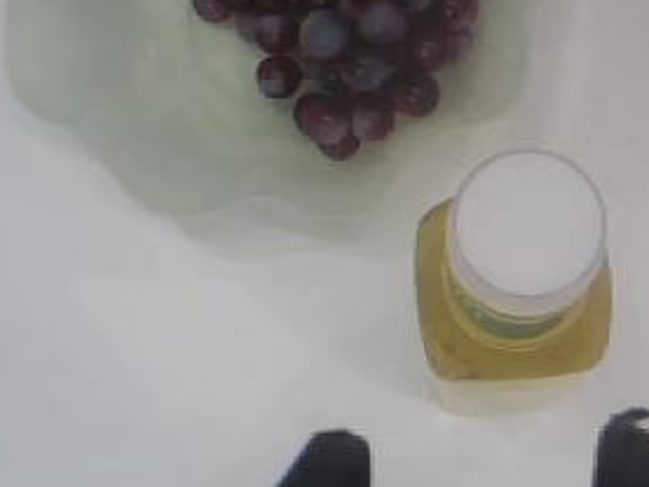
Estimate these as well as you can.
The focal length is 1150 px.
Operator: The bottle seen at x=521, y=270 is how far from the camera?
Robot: ~275 millimetres
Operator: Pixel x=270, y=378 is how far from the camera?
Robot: ~487 millimetres
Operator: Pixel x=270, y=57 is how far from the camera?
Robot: ~480 millimetres
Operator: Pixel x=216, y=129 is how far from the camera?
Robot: ~497 millimetres
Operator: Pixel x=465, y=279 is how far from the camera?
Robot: ~283 millimetres
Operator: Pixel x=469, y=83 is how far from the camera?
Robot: ~452 millimetres
